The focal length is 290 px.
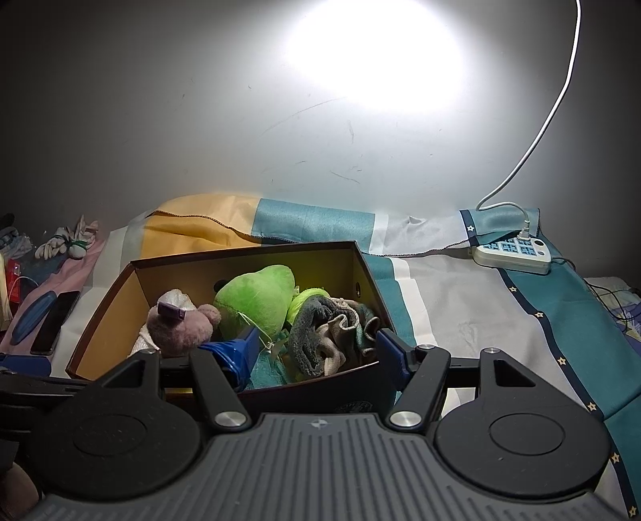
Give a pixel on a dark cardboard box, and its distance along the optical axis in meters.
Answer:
(361, 264), 0.362 meters

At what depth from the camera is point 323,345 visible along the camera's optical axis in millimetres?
303

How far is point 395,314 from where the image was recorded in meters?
0.422

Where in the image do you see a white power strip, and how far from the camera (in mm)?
(515,252), 489 mm

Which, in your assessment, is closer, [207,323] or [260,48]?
[207,323]

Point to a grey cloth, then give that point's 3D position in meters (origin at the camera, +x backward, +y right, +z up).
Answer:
[329, 333], at (-0.314, 0.008, -0.078)

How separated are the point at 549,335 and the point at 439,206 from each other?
0.359 m

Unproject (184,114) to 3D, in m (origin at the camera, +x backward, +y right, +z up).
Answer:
(-0.517, -0.282, 0.300)

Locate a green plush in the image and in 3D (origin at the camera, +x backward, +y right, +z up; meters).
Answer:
(257, 298), at (-0.297, -0.065, -0.039)

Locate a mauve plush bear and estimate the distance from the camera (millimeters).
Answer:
(176,329), 203 millimeters

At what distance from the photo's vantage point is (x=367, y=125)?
52.9cm

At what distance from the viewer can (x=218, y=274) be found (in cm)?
39.2

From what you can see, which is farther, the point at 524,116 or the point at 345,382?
the point at 524,116

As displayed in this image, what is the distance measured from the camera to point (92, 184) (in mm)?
586

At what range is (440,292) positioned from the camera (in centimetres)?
44.6

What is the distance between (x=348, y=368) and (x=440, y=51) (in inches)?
22.64

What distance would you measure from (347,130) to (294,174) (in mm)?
137

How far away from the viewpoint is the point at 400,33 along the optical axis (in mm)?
429

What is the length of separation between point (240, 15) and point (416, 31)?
34.0 cm

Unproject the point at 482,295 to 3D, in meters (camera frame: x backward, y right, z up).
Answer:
(-0.437, 0.264, -0.059)

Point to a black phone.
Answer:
(54, 321)

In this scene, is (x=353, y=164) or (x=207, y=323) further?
(x=353, y=164)

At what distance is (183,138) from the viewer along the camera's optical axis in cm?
54.2
